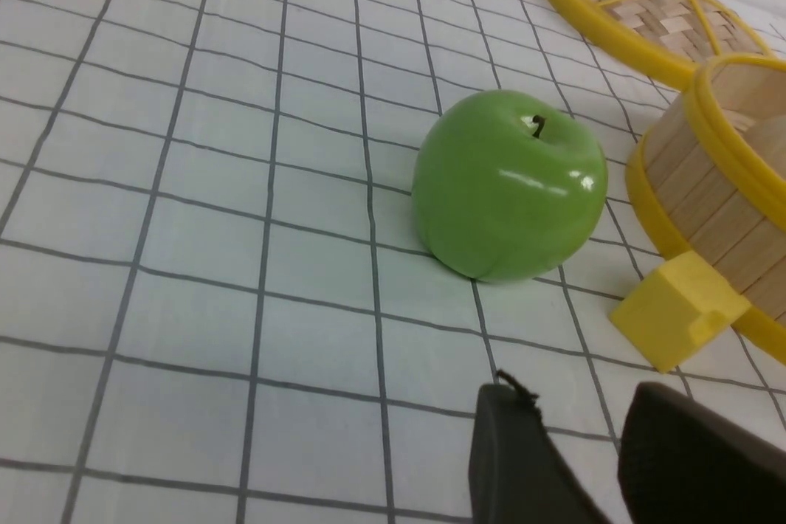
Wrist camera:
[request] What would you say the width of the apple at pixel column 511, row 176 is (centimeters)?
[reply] roughly 8 cm
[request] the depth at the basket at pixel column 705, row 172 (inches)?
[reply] roughly 13 in
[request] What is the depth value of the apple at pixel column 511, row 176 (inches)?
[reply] roughly 10 in
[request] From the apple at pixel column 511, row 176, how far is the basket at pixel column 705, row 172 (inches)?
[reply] roughly 6 in
